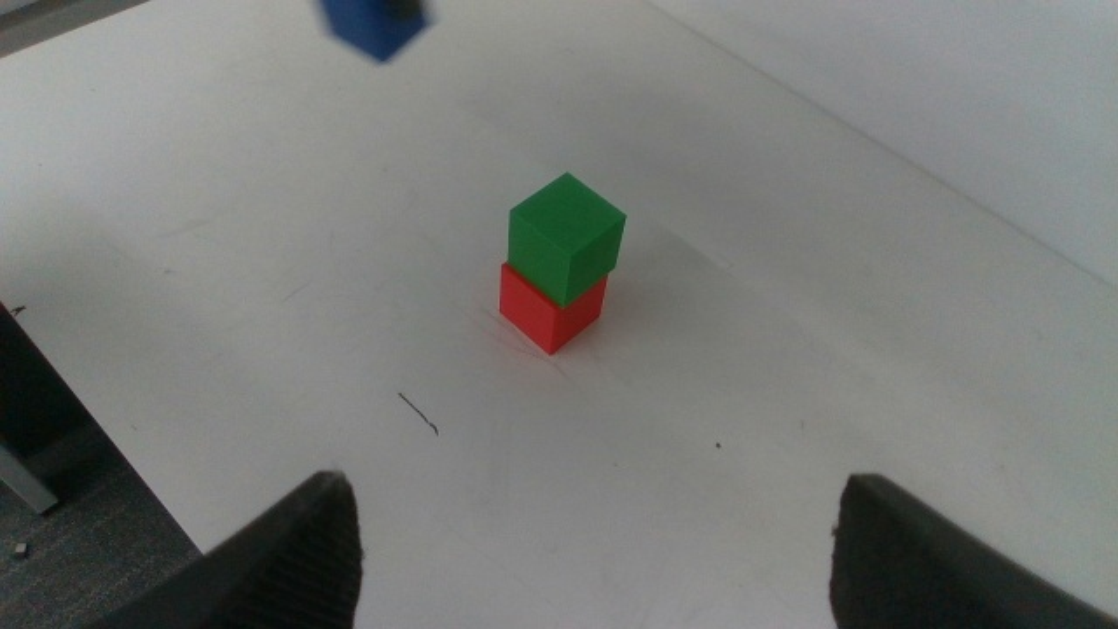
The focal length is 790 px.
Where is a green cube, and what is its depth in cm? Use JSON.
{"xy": [565, 224], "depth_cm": 45.4}
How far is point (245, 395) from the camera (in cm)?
48.2
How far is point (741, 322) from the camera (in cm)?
55.2
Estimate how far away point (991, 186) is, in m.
0.639
